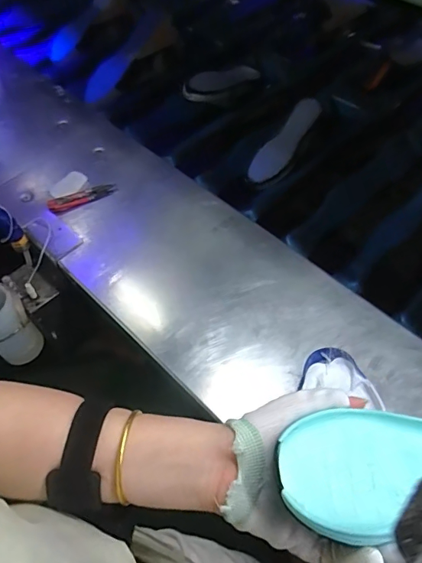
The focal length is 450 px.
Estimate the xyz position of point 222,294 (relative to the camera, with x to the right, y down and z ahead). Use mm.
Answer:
(14, 17, 570)

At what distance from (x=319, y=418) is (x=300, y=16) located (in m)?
1.038

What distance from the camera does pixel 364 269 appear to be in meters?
0.633

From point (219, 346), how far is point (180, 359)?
0.048m

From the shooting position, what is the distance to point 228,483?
284 mm

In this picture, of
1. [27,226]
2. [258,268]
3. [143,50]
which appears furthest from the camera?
[143,50]

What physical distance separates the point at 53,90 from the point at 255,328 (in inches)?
24.16

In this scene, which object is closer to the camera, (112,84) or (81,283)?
(81,283)

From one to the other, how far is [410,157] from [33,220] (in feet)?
2.042

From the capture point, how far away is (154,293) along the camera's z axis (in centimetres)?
58.3

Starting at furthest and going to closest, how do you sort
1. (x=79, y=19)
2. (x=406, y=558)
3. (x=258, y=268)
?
1. (x=79, y=19)
2. (x=258, y=268)
3. (x=406, y=558)

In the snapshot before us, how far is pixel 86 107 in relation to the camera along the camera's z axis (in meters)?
0.861

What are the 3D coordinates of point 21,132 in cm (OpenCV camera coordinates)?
(-33.1, -25.9, 77.9)

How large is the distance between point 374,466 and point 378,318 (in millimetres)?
269

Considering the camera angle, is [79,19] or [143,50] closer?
[143,50]

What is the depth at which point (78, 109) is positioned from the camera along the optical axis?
32.62 inches

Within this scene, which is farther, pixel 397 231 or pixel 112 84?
pixel 112 84

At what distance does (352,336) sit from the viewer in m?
0.527

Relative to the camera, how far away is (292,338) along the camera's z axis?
52.9cm

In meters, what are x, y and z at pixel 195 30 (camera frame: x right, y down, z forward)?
(-0.036, -0.573, 1.021)

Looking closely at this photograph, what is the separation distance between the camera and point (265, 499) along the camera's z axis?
0.289m

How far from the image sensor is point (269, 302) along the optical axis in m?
0.561

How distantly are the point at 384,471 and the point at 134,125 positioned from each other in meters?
0.721
